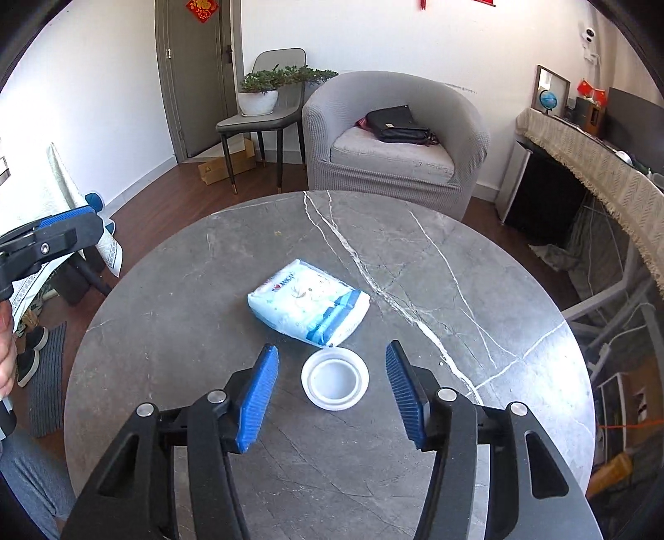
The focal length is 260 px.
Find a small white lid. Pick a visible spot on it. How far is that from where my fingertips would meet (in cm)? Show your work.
Where the fingertips would meet: at (333, 350), depth ≈ 12.9 cm
Small white lid: at (335, 379), depth ≈ 15.5 cm
Ahead = object depth - fingertip depth = 15.5 - 12.9 = 2.6 cm
Right of the fingertips ≈ 0.2 cm
Down from the fingertips ≈ 2.7 cm
Distance = √(ahead² + right² + down²) = √(2.6² + 0.2² + 2.7²) = 3.8 cm
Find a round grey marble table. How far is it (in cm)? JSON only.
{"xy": [477, 332], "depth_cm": 17.6}
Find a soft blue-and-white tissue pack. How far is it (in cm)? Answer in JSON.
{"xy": [309, 301], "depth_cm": 16.1}
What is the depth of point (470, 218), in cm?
121.4
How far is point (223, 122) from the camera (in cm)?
108.2
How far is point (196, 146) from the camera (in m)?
1.953
